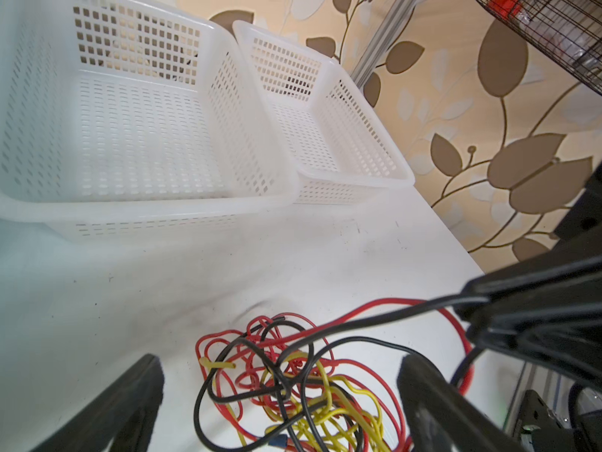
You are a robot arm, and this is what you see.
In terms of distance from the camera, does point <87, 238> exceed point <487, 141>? No.
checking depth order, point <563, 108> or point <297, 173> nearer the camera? Looks like point <297, 173>.
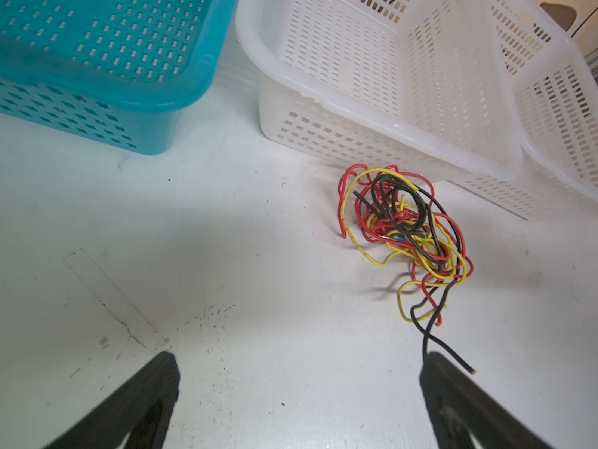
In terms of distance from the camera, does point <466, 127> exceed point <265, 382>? Yes.
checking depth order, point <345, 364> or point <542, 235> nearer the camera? Looks like point <345, 364>.
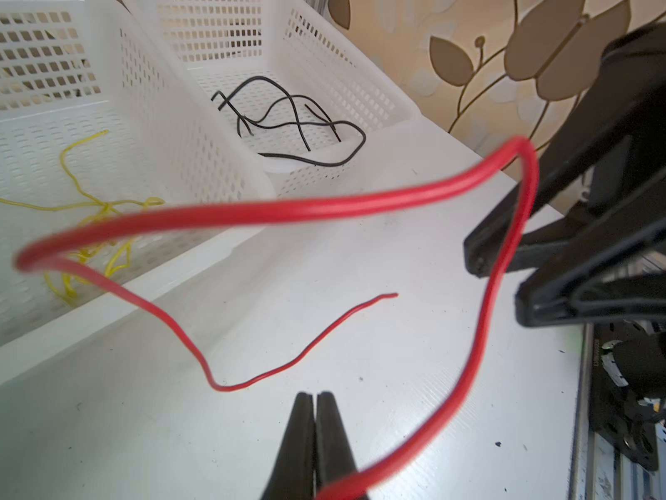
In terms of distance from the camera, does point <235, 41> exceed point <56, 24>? Yes.
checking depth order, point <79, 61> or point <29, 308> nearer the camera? Looks like point <29, 308>.
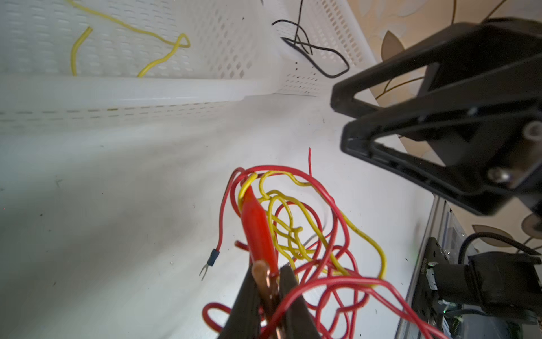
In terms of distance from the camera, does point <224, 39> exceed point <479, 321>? No.
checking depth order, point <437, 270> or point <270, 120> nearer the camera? Looks like point <270, 120>.
